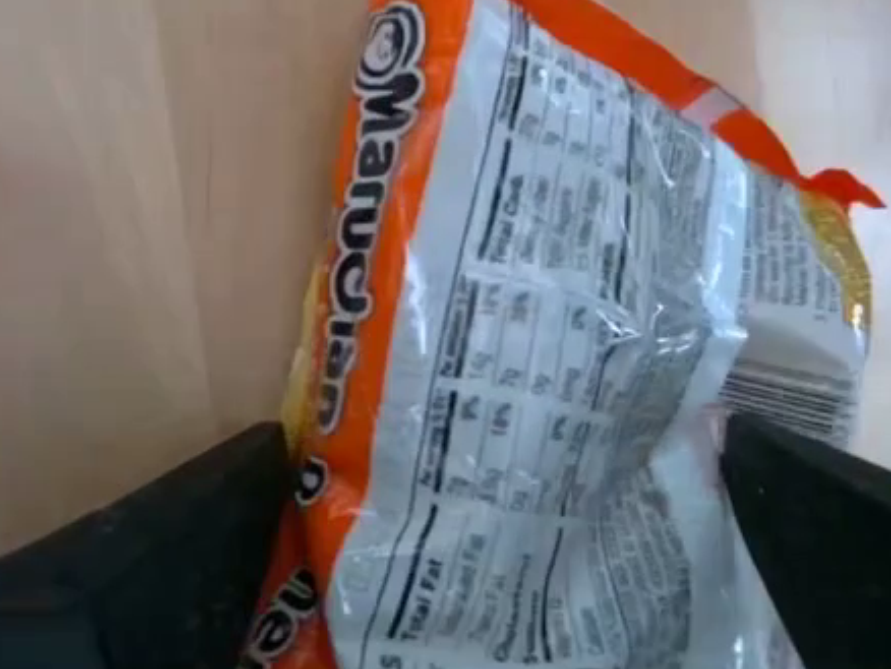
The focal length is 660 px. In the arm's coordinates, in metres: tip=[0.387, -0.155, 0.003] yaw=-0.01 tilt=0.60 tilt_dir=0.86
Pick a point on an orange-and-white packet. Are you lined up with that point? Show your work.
Orange-and-white packet: pixel (574, 419)
Spot straight below the gripper: (502, 453)
Error right in the image ≈ 0.001 m
Error up in the image ≈ 0.006 m
Image right, in the arm's axes = (cos(yaw), sin(yaw)) = (cos(-0.01), sin(-0.01)) = (1.000, -0.010)
Image up, in the arm's axes = (-sin(yaw), cos(yaw)) = (0.010, 1.000)
Move = error right × image right + error up × image up = 0.001 × (1.000, -0.010) + 0.006 × (0.010, 1.000) = (0.001, 0.006) m
Target = tip + move = (0.387, -0.155) + (0.001, 0.006) = (0.388, -0.149) m
Length of the move = √(0.001² + 0.006²) = 0.006 m
Lined up (within 0.02 m)? 0.006 < 0.02, so yes
